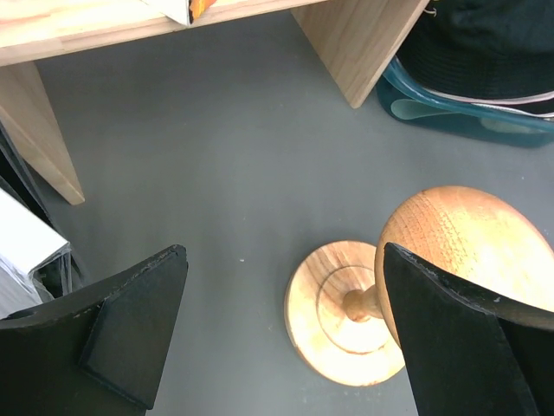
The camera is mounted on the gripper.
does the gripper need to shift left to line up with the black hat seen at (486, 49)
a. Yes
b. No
b

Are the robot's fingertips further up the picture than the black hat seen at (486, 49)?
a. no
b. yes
a

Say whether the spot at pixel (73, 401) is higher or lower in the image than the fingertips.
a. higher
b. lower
b

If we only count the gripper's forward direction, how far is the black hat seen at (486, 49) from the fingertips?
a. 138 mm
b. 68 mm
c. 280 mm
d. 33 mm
c

